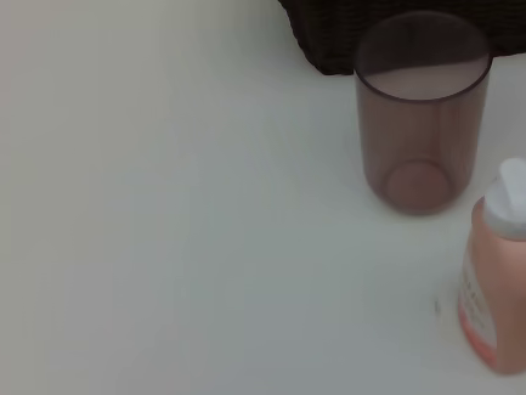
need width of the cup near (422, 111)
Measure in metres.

0.067m.

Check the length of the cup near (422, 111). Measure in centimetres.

11.5cm.

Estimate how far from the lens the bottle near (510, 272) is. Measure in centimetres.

31.6cm.

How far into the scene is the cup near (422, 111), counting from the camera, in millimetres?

364mm.

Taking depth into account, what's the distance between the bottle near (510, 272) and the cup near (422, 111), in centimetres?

9.6cm.

